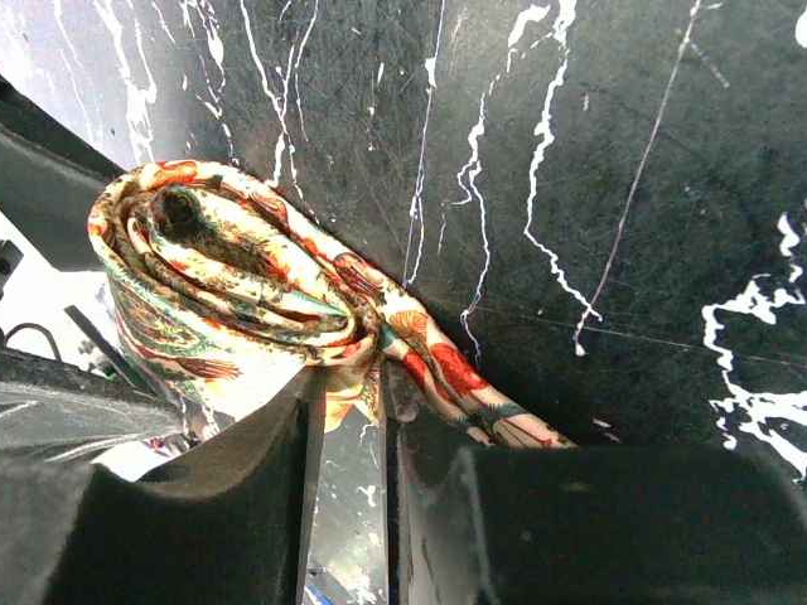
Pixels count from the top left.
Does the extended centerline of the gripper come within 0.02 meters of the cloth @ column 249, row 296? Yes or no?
No
